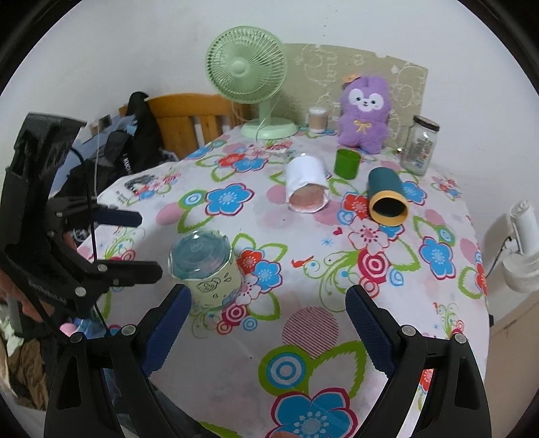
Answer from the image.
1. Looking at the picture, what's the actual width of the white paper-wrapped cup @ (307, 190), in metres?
~0.060m.
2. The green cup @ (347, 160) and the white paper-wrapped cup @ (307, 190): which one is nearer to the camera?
The white paper-wrapped cup.
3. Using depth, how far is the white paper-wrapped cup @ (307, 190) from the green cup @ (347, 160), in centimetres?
~12.9cm.
